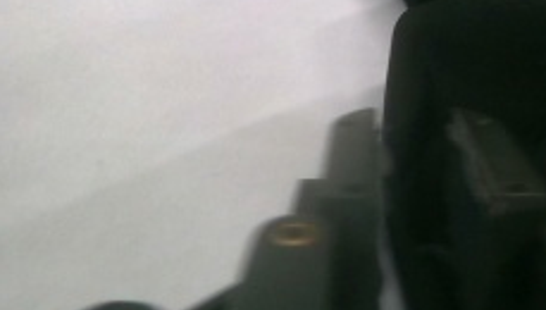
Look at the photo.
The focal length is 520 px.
distance from the surface at (315, 58) to the surface at (423, 196)? A rough figure will do. -> Approx. 48 millimetres
please estimate depth for the surface at (416, 101)
A rough figure will do. -> Approx. 99 millimetres
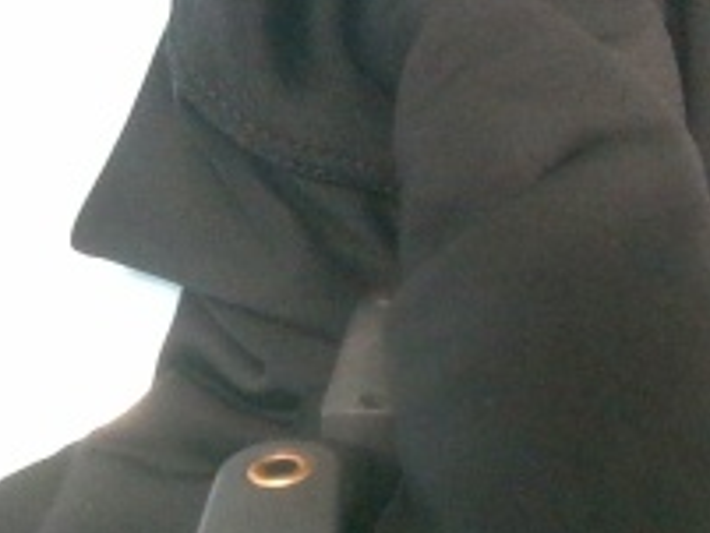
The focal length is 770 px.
distance from the surface at (280, 474) to the surface at (690, 5)? A rough figure will do. -> Approx. 99 millimetres
please estimate depth for the surface at (690, 5)
A rough figure will do. -> Approx. 121 millimetres
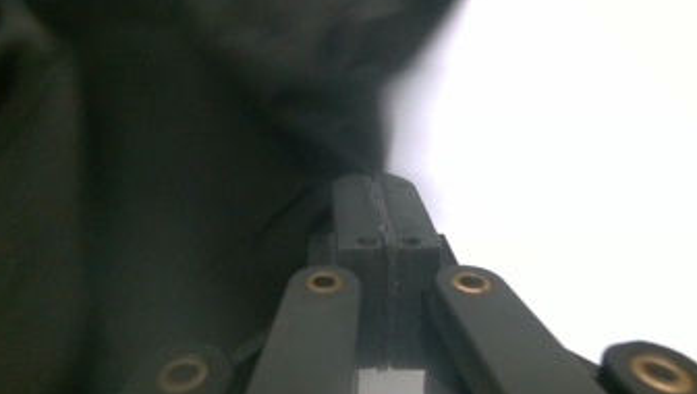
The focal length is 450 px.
distance from the surface at (40, 48) to the surface at (73, 21)? A rough figure will do. -> Approx. 17 millimetres
please estimate depth for the surface at (50, 359)
A rough figure will do. -> Approx. 106 millimetres
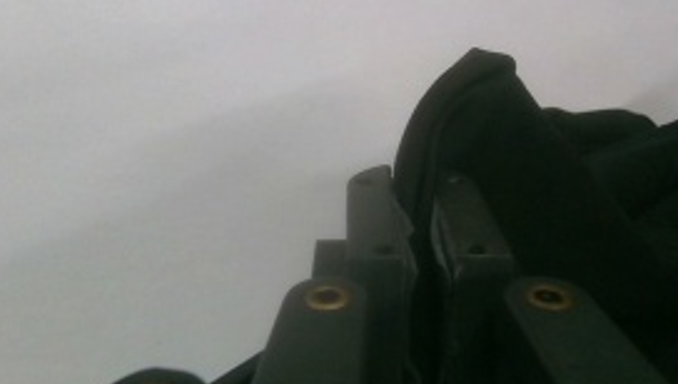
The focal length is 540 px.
distance from the surface at (307, 360) to the surface at (76, 113)? A rough figure will do. -> Approx. 130 millimetres
please estimate depth for the surface at (537, 307)
A rough figure will do. -> Approx. 70 millimetres
